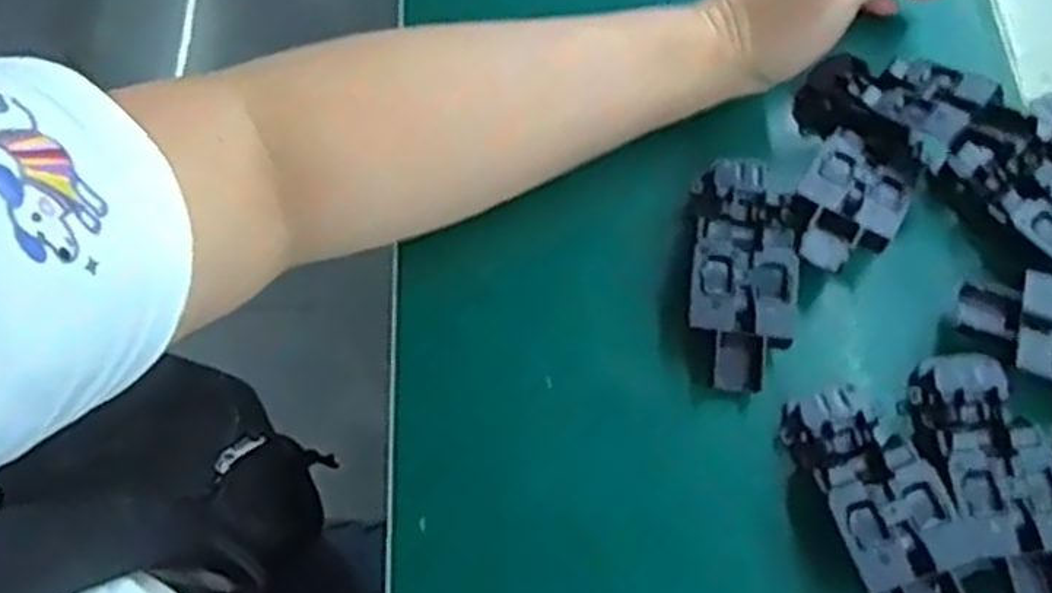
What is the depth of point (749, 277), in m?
0.397
